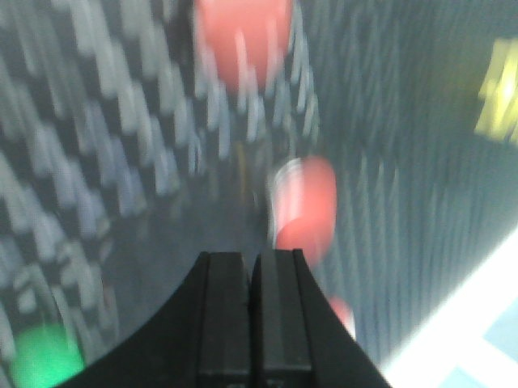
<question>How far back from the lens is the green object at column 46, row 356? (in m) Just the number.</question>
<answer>0.178</answer>
